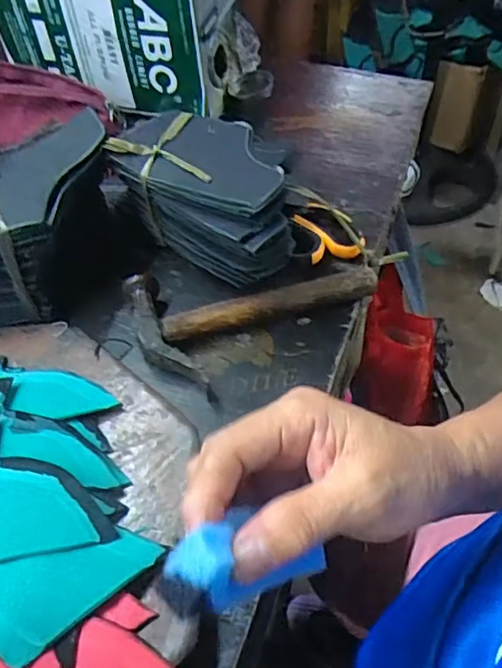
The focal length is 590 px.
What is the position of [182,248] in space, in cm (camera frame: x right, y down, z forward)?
(-5.5, -6.9, 47.8)

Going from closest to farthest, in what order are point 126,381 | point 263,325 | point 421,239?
1. point 126,381
2. point 263,325
3. point 421,239

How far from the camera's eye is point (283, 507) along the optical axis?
8.73 inches

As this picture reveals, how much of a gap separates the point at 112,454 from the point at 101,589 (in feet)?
0.286

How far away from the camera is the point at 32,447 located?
341mm

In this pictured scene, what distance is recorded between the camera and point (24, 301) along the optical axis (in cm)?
44.0

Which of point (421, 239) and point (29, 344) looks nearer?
point (29, 344)

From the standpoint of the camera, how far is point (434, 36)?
4.847ft

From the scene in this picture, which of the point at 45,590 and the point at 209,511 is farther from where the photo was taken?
the point at 45,590

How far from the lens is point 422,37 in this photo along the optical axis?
4.931ft

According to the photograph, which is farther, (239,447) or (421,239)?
(421,239)

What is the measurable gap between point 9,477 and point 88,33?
471 millimetres

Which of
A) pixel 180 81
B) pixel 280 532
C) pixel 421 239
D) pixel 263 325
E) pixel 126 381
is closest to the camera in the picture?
pixel 280 532

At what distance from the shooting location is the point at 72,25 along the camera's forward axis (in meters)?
0.597

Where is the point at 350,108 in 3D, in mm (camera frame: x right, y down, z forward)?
(110, -249, 650)

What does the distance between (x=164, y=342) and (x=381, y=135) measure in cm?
35.1

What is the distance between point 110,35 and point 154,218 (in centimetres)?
24.2

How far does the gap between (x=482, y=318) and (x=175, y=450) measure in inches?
47.37

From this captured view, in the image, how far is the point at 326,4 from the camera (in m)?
2.160

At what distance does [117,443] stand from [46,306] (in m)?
0.139

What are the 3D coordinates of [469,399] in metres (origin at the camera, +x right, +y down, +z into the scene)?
(0.431, 0.128, 1.142)

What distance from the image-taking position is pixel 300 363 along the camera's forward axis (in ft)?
1.398

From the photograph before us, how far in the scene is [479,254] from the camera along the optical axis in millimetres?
1554
